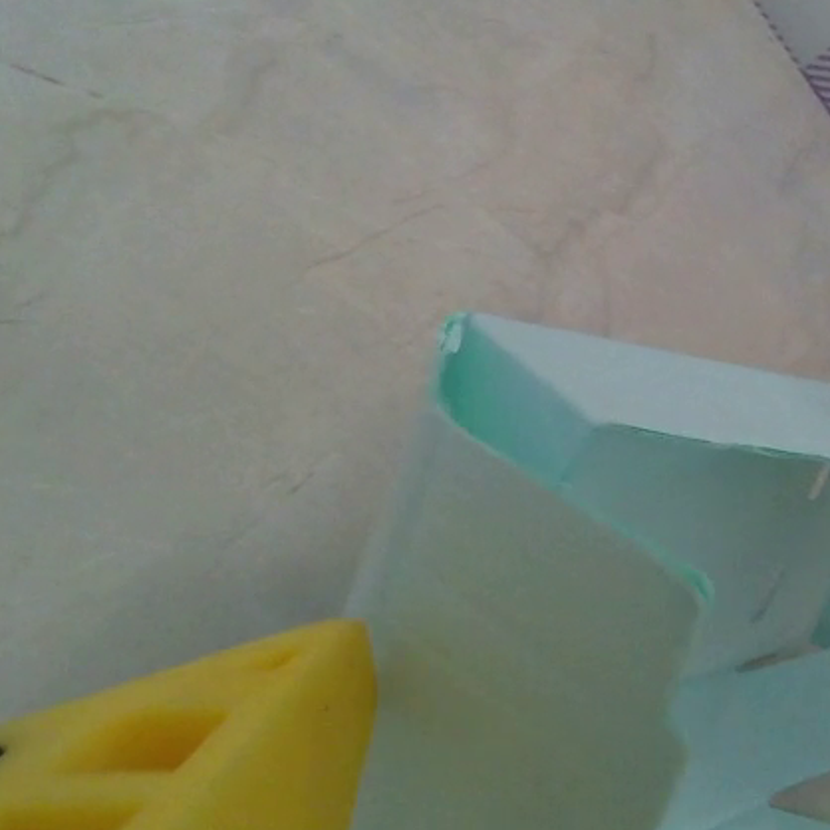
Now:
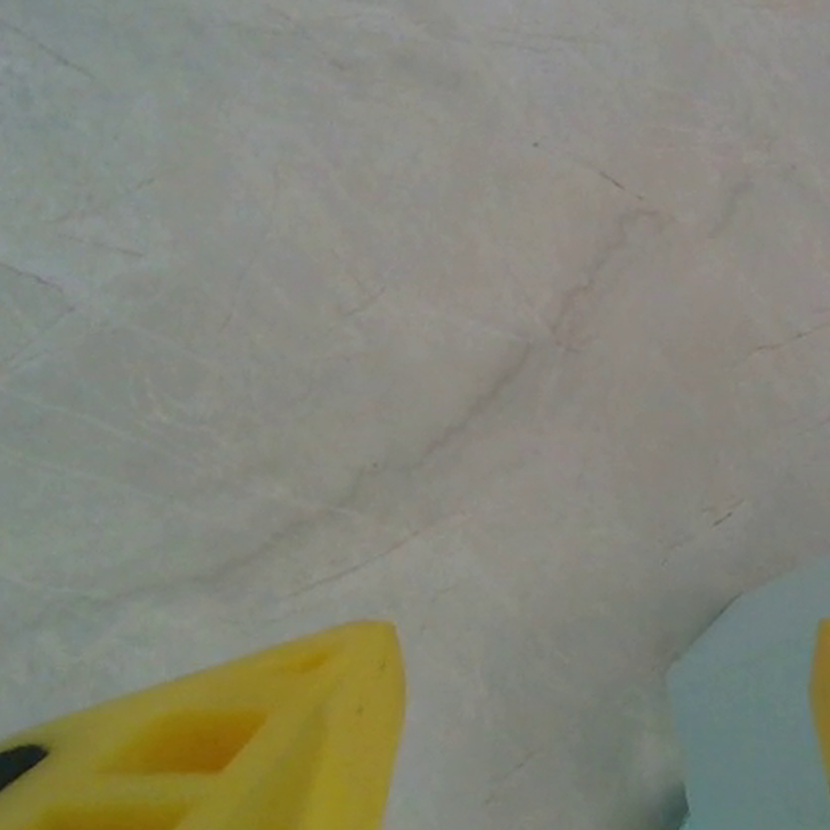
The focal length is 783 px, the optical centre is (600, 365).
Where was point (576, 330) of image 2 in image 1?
[7, 293]
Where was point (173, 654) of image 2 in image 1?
out of view
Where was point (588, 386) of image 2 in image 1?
[43, 366]
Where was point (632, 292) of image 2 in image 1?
[103, 224]
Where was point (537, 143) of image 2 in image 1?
out of view
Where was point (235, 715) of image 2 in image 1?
on the gripper
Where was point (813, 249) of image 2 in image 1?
[380, 130]
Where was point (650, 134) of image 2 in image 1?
[100, 7]
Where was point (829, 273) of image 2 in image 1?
[406, 155]
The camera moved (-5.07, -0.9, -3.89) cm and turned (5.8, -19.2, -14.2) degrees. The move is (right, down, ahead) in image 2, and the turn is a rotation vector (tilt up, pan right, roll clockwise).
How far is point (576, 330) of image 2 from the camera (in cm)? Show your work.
Match in image 1: (7, 293)
Lens distortion: too large to triangulate
Depth by eye ≈ 22.9 cm
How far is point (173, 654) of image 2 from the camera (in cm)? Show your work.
Match in image 1: out of view, so can't triangulate
Depth by eye ≈ 14.5 cm
